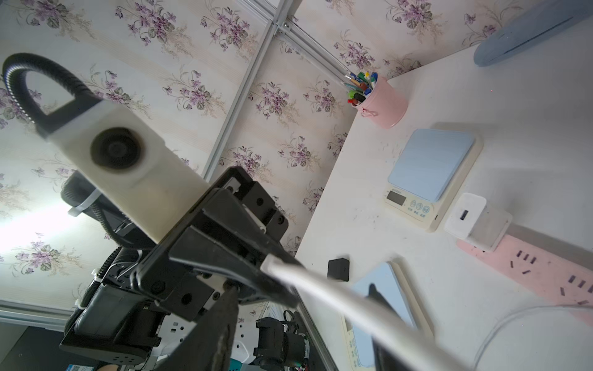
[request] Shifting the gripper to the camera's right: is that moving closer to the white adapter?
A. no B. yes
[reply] B.
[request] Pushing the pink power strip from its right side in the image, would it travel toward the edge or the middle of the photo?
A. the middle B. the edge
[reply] A.
